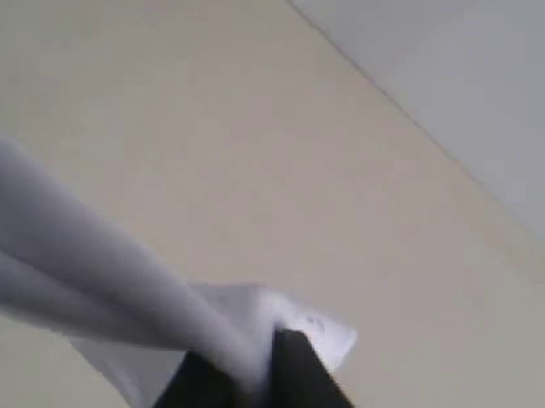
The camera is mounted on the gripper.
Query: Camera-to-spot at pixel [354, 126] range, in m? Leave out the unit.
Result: 0.619
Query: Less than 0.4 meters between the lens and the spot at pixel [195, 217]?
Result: Nope
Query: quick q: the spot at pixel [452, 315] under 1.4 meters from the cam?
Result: Yep
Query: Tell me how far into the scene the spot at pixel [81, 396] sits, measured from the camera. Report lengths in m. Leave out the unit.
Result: 0.439
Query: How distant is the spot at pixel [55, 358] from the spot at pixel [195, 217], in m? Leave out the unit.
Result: 0.151
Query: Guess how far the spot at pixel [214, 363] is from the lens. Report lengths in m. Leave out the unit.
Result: 0.101
